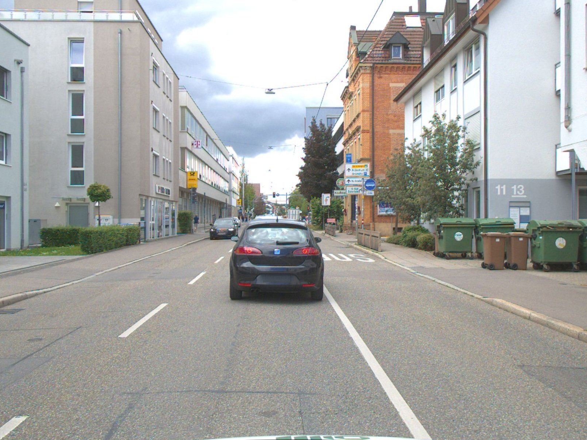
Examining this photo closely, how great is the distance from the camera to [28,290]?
41.2ft

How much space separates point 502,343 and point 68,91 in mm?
30696

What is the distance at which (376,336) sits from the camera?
765cm

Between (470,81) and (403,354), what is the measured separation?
19985 millimetres

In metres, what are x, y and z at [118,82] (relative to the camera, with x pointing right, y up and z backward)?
(-9.73, 7.31, -32.90)

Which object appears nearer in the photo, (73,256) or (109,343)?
(109,343)

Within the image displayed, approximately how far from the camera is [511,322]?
352 inches

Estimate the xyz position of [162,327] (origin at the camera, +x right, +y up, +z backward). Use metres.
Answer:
(-1.80, -1.42, -8.16)

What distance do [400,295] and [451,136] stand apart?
41.1 feet

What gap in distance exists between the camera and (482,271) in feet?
55.7

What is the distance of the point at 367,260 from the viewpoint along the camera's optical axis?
21.5 metres

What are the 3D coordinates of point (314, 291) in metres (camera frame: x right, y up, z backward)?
(0.36, -1.18, -10.21)

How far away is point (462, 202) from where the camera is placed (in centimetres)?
2389

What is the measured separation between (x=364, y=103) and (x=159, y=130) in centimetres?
1425

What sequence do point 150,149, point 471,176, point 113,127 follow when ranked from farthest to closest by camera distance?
point 150,149
point 113,127
point 471,176

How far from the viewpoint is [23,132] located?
2773 cm

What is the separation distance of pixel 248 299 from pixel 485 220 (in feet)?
42.6

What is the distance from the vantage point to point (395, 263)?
20.3 meters

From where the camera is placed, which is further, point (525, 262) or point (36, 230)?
point (36, 230)

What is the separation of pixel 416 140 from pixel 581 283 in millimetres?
21291

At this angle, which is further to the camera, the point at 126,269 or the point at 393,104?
the point at 393,104

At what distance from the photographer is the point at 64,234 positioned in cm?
2815

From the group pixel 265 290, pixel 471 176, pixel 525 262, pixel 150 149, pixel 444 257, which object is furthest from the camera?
pixel 150 149
